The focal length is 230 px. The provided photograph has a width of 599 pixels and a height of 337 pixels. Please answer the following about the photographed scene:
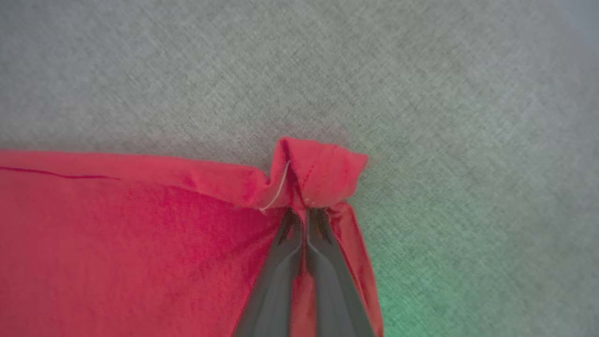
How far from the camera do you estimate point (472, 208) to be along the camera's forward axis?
0.10m

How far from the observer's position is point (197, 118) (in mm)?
100

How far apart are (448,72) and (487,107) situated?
0.02 m

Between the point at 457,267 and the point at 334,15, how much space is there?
4.73 inches

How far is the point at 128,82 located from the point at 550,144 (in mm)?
188

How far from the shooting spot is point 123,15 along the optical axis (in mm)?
99

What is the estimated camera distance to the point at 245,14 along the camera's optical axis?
0.10 metres

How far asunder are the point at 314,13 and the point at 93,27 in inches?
3.90

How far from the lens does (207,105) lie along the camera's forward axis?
10.0 centimetres

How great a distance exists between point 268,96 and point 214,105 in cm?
2.4

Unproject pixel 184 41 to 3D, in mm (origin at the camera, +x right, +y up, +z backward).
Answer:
(-49, 55, -99)

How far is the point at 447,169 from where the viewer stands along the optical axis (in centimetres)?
9.8

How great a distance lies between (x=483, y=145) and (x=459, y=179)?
0.060 ft

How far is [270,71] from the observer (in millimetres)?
99

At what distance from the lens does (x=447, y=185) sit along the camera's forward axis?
98 mm

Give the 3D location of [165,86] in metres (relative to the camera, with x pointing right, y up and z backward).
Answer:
(-0.058, 0.036, -0.100)

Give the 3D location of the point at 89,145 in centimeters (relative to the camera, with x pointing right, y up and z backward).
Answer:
(-9.7, 1.1, -10.4)

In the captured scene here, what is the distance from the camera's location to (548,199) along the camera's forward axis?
0.319 feet
